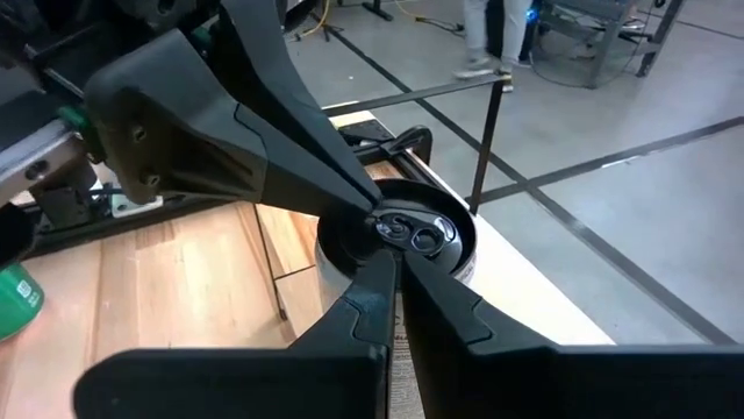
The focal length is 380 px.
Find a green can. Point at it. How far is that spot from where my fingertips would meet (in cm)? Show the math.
Where the fingertips would meet: at (408, 272), depth ≈ 10.9 cm
Green can: at (21, 295), depth ≈ 31.1 cm
Ahead = object depth - fingertip depth = 31.1 - 10.9 = 20.2 cm
Right of the fingertips ≈ -30.4 cm
Down from the fingertips ≈ 5.4 cm
Total distance = √(ahead² + right² + down²) = √(20.2² + (-30.4)² + 5.4²) = 36.9 cm
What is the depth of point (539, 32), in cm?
294.8
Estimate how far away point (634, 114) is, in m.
2.298
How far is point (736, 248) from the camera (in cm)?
148.5
